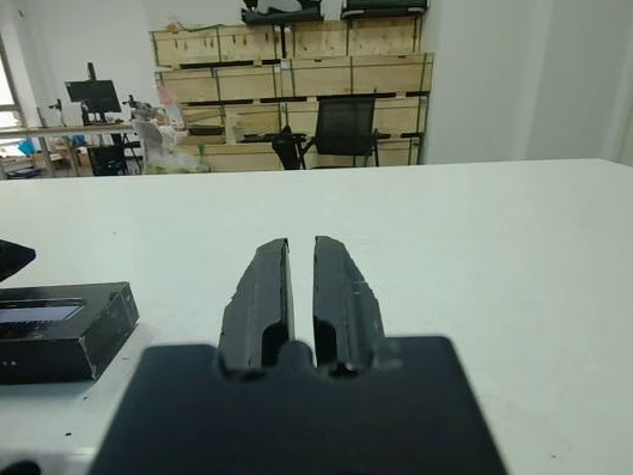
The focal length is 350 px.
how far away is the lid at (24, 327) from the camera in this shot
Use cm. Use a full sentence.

The lid at (24, 327) lies at roughly 16.9 cm from the camera.

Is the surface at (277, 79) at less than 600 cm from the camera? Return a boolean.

True

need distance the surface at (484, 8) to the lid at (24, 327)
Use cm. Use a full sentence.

Between the surface at (484, 8) and the lid at (24, 327), the distance is 279.4 cm.

